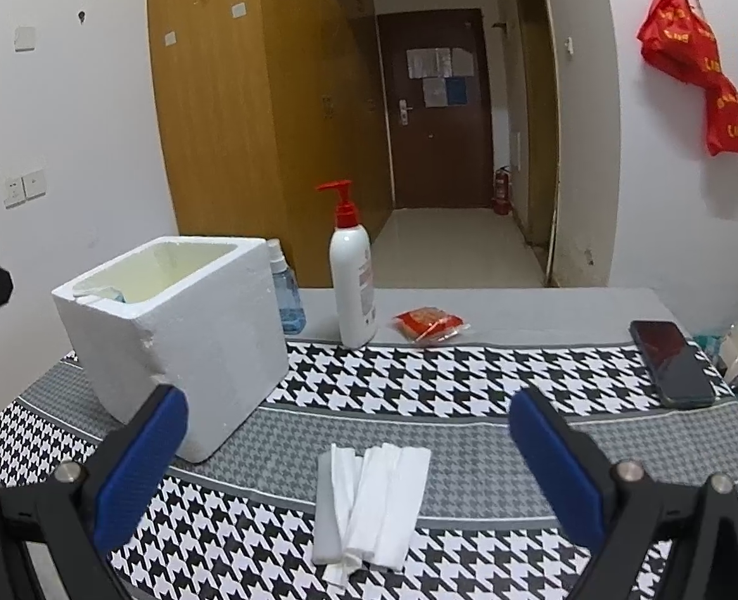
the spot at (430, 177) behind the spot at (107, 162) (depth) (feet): 8.4
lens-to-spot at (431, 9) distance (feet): 9.7
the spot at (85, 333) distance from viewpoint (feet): 1.0
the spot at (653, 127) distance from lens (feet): 3.1
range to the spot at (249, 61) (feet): 4.1
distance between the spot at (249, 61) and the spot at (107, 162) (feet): 2.3
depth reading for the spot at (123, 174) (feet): 4.2
